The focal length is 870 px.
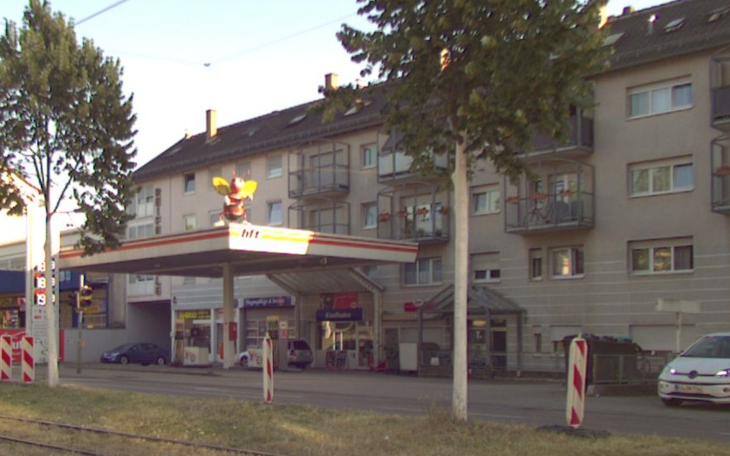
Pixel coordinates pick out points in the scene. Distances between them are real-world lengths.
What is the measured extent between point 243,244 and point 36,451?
2155 cm

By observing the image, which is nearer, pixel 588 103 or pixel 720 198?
pixel 588 103

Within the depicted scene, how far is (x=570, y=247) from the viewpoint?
38161 millimetres

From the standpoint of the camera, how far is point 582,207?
36820 mm

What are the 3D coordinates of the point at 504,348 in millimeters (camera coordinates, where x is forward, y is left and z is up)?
(42956, -6348, -5548)

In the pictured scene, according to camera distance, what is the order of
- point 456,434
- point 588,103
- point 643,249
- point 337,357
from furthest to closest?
point 337,357
point 643,249
point 588,103
point 456,434

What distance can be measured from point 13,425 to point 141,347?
1537 inches

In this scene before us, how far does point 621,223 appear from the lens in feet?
121

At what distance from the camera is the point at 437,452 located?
9.86 m

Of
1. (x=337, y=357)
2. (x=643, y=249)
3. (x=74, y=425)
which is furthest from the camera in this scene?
(x=337, y=357)

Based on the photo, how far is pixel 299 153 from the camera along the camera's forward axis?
47.7 m

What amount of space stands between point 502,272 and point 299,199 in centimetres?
1180

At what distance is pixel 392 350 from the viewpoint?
132 ft

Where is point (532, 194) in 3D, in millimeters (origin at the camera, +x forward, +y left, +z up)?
(39444, -6791, 1274)

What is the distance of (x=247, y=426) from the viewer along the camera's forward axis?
12.0 metres

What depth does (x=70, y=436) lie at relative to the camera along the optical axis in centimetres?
1131

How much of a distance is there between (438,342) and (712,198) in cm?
1293

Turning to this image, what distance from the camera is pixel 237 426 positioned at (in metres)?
12.1

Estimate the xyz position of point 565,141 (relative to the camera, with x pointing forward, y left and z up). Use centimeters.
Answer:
(1205, -245, 104)

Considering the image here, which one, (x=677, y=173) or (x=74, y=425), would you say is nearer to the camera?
(x=74, y=425)

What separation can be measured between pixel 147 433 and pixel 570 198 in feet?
95.9

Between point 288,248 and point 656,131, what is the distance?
571 inches

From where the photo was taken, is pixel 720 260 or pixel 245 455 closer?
pixel 245 455
